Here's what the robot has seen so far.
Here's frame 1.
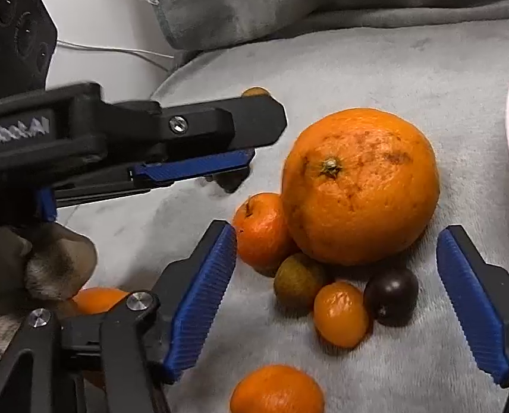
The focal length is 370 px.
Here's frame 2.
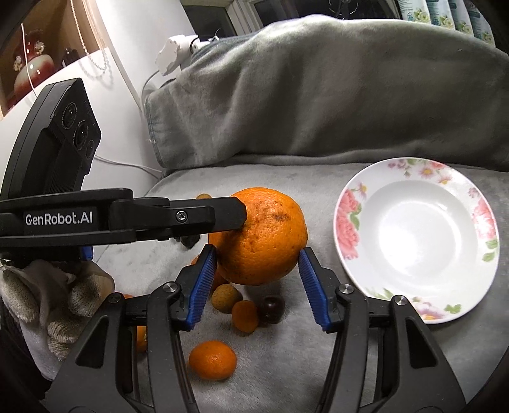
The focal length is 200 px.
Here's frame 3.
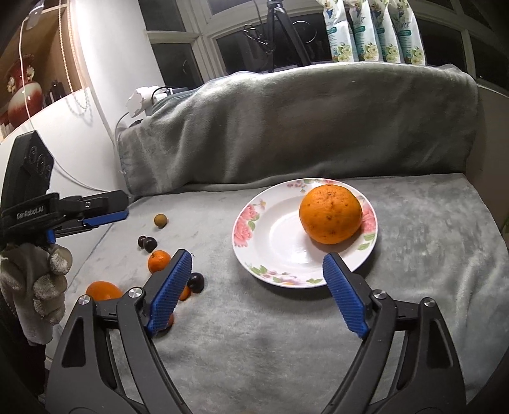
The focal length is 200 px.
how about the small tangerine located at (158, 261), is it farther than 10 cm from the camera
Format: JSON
{"value": true}
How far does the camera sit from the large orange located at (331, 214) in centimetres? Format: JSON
{"value_cm": 19.2}
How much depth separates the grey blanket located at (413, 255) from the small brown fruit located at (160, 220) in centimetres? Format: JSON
{"value_cm": 18.6}
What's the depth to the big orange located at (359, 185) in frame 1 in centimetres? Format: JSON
{"value_cm": 13.3}
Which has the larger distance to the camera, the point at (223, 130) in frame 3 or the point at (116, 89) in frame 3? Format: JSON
{"value": "point at (116, 89) in frame 3"}
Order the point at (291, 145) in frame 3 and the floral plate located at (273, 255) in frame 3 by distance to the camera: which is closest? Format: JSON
{"value": "floral plate located at (273, 255) in frame 3"}
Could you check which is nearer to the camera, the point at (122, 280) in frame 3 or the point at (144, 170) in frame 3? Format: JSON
{"value": "point at (122, 280) in frame 3"}
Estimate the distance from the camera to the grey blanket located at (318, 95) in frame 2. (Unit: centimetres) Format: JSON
{"value_cm": 21.6}
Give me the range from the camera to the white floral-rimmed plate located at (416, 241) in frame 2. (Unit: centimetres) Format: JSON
{"value_cm": 13.2}
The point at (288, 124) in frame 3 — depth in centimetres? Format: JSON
{"value_cm": 29.0}
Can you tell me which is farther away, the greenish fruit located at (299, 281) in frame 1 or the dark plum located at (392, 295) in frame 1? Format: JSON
{"value": "greenish fruit"}
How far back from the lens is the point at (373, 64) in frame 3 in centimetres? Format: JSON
{"value_cm": 19.9}
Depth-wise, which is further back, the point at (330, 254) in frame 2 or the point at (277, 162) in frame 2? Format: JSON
{"value": "point at (277, 162) in frame 2"}
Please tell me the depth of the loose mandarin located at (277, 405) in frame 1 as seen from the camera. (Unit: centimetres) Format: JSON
{"value_cm": 12.2}
